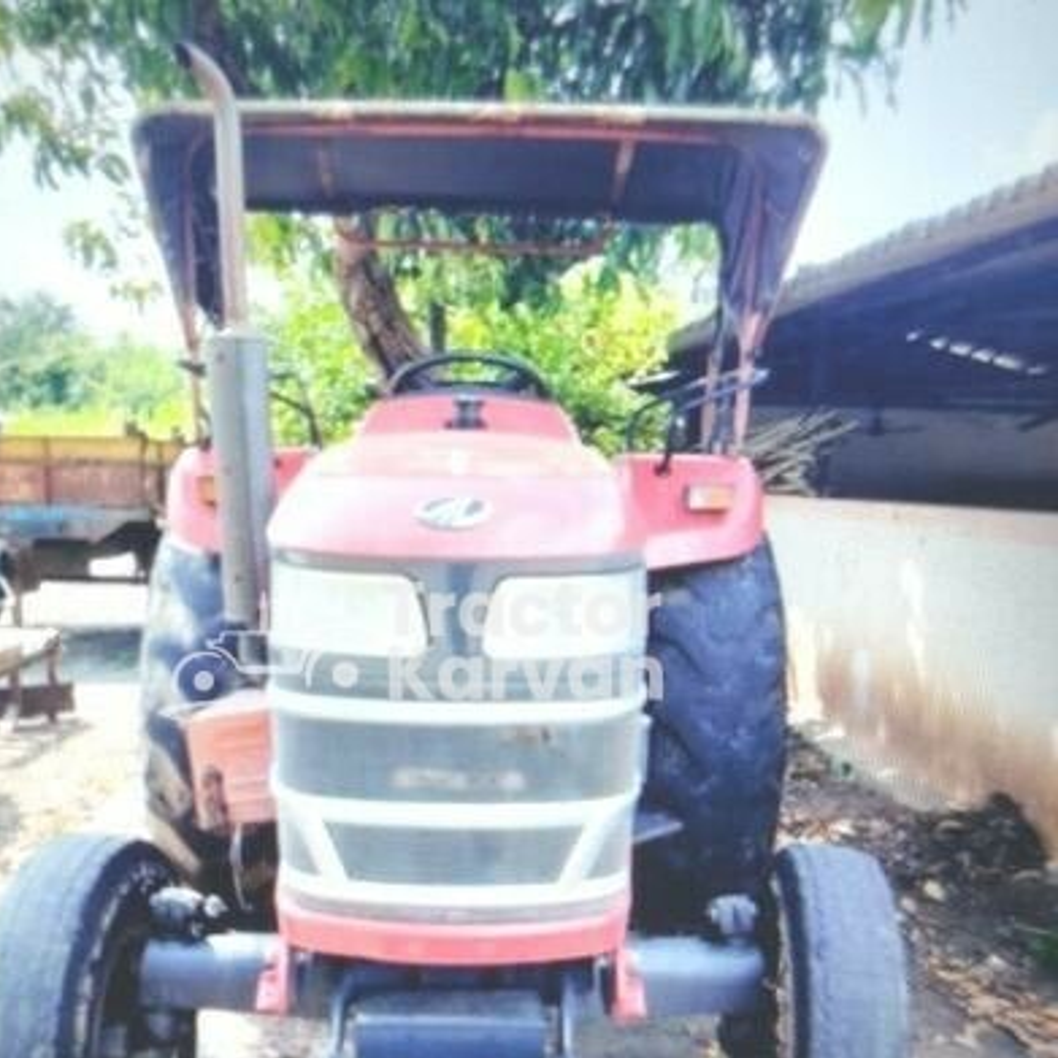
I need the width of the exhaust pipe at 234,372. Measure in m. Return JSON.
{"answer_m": 0.11}
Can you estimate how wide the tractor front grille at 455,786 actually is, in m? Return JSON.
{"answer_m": 0.62}
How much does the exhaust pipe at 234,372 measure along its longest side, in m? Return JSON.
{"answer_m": 1.09}
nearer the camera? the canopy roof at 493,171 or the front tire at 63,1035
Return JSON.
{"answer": "front tire"}
